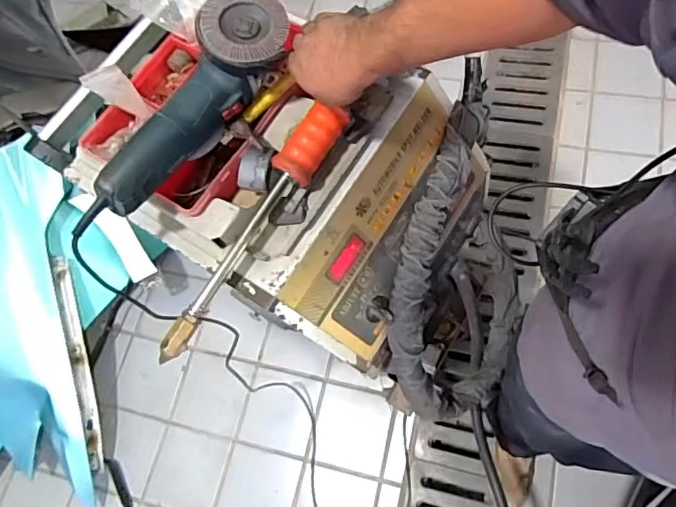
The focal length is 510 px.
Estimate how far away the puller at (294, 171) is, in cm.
60.5
